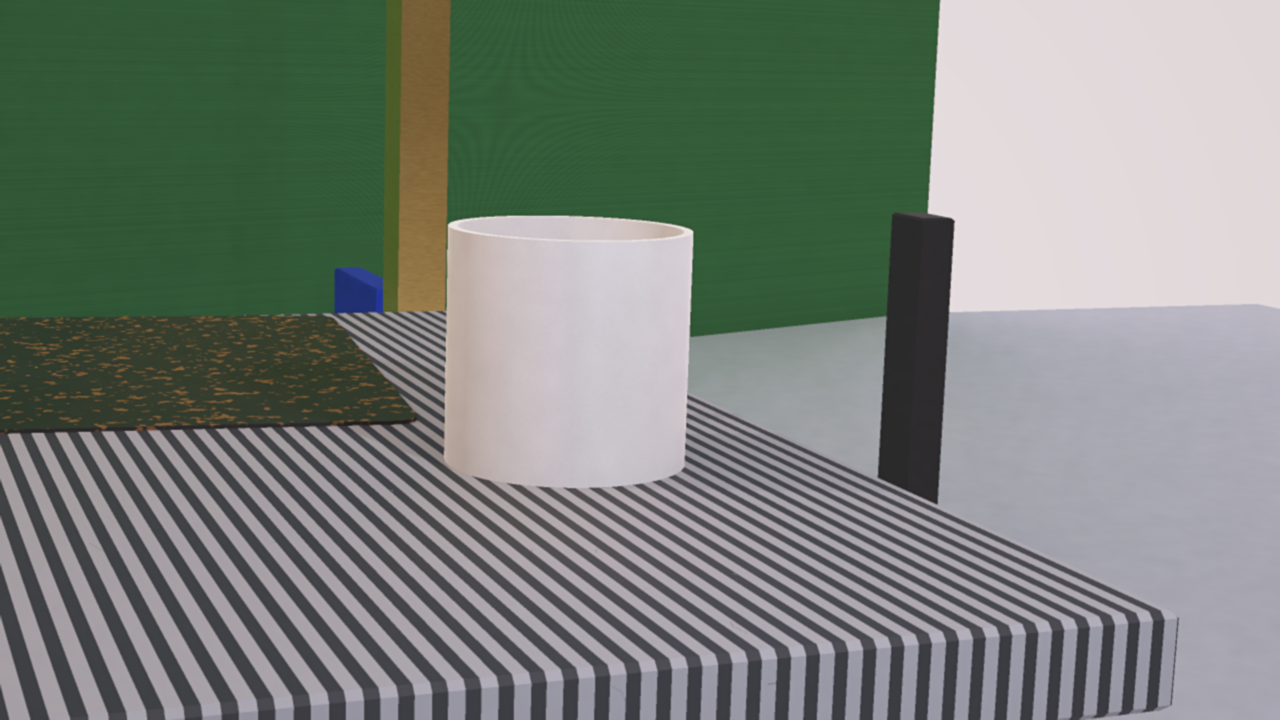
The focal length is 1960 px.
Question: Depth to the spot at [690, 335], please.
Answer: 5.52 metres

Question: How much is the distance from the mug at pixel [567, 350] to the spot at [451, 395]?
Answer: 0.05 metres

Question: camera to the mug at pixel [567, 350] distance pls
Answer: 0.64 metres

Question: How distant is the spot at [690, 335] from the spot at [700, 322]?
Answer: 0.05 metres

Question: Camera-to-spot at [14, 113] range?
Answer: 4.12 metres

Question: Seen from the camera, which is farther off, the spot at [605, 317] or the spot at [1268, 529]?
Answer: The spot at [1268, 529]

